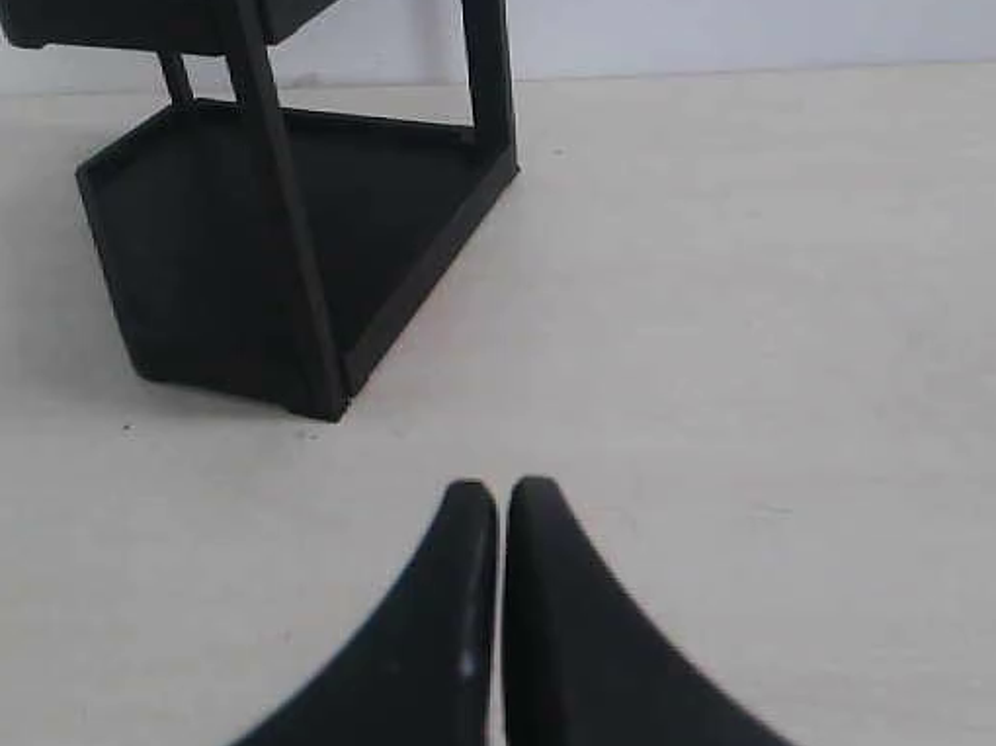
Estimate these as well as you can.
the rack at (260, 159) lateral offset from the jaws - Left: 85 mm.
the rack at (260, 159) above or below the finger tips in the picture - Above.
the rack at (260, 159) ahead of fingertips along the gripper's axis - 236 mm.
